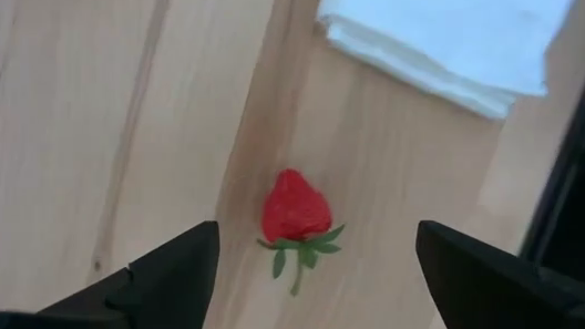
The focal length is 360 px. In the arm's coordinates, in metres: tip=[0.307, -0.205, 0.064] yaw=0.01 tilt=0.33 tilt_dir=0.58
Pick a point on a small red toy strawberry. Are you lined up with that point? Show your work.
Small red toy strawberry: pixel (297, 216)
Where the gripper would land: (284, 206)
Offset right in the picture ≈ 0.005 m
Offset up in the picture ≈ -0.004 m
Picture right, in the arm's axes = (cos(yaw), sin(yaw)) = (cos(0.01), sin(0.01)) = (1.000, 0.010)
Picture up, in the arm's axes = (-sin(yaw), cos(yaw)) = (-0.010, 1.000)
Move = offset right · picture right + offset up · picture up = 0.005 · (1.000, 0.010) + (-0.004) · (-0.010, 1.000) = (0.005, -0.004) m
Goal = tip + move = (0.307, -0.205) + (0.005, -0.004) = (0.312, -0.209) m
Distance to move = √(0.005² + (-0.004)²) = 0.006 m
Lined up (within 0.02 m)? 0.006 < 0.02, so yes
